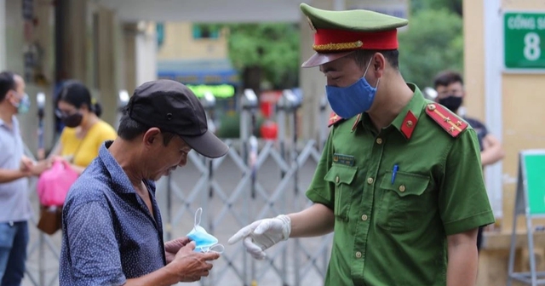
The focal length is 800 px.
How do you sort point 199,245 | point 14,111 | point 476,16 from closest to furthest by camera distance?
point 199,245
point 14,111
point 476,16

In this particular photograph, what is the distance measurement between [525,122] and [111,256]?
16.2 ft

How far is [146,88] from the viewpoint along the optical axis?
7.81 ft

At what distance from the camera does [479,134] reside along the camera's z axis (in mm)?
5895

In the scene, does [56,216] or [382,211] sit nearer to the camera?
[382,211]

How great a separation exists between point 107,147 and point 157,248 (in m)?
0.36

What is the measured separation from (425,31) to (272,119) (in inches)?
608

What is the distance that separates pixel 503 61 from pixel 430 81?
32.4 meters

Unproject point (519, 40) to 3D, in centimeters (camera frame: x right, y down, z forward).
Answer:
(195, -81, 635)

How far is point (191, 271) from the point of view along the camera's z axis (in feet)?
7.82

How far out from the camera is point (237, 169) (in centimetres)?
1661

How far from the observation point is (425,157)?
264cm

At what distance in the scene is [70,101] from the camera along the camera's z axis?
5746 mm

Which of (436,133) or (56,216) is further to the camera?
(56,216)

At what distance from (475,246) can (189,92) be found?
41.5 inches

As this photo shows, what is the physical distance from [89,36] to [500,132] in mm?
14483

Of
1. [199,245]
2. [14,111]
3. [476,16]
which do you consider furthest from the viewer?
[476,16]

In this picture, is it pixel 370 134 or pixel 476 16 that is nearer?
pixel 370 134

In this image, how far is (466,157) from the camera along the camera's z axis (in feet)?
8.48

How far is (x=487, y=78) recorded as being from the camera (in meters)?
6.46

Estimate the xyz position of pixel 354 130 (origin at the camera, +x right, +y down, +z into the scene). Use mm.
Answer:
(298, -45, 2914)

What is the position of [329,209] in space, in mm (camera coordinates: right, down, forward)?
(219, 259, 3111)

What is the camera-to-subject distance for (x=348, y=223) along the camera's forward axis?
2.81m
